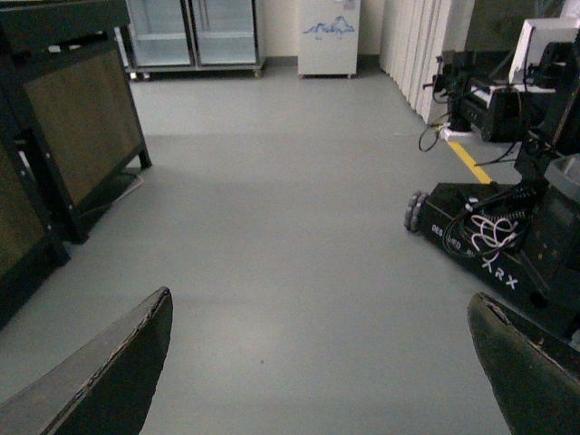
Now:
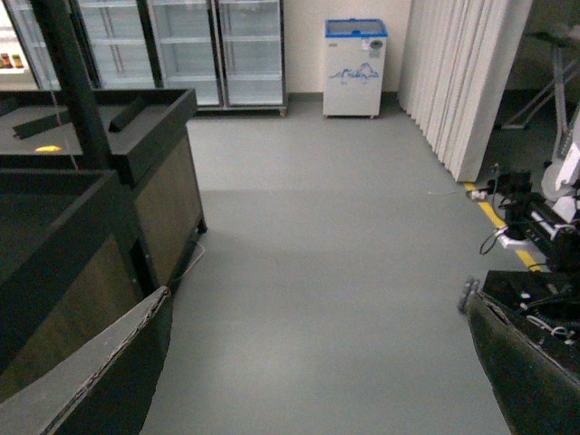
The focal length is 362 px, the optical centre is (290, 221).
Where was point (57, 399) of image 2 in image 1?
on the gripper
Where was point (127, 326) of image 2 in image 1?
on the gripper
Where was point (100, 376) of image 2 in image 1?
on the gripper
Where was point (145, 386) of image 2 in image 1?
on the gripper
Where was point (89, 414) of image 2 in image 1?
on the gripper
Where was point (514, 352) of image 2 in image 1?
on the gripper
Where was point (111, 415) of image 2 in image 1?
on the gripper
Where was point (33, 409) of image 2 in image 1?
on the gripper
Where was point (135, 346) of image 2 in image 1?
on the gripper
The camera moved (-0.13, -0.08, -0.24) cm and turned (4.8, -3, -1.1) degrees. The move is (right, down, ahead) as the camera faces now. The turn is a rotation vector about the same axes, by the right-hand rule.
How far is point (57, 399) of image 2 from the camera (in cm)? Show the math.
Match in image 1: it moves with the camera, so can't triangulate
Depth by eye ~ 6.1 cm
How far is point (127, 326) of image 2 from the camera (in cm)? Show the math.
Match in image 1: it moves with the camera, so can't triangulate
Depth by eye ~ 8.0 cm
